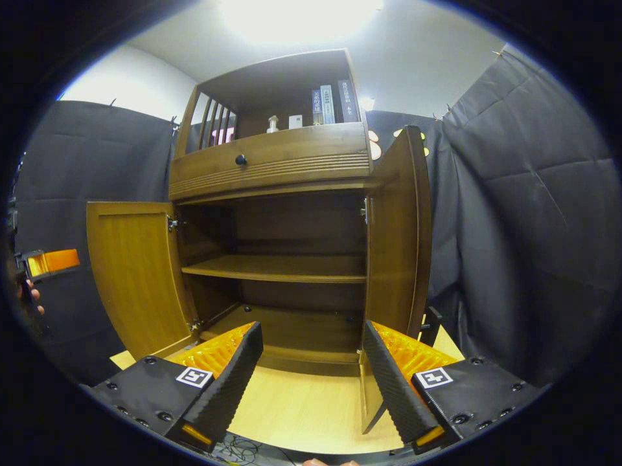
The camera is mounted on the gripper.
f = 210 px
Input: Need to know the nearer one: the inner shelf at 281,268 or pixel 427,97.
Output: The inner shelf at 281,268
Input: Estimate the camera's range to pixel 473,233. (in mm) No need to be exact.
Output: About 814 millimeters
Input: What's the depth of pixel 289,376 in this frame in mm? No need to be exact.
Output: About 487 millimeters
Input: What's the distance to pixel 350,114 from the camera position in mm? No need to be exact.
Output: About 498 millimeters
Input: Report the depth value at pixel 169,344. (in mm) No need to be exact.
Output: About 425 millimeters
Input: What is the distance between the camera and pixel 203,208 in mm? No need to be exact.
Output: About 650 millimeters
Input: how far away is pixel 245,104 from the camera in this shot
(in mm) No need to be exact.
Output: About 702 millimeters
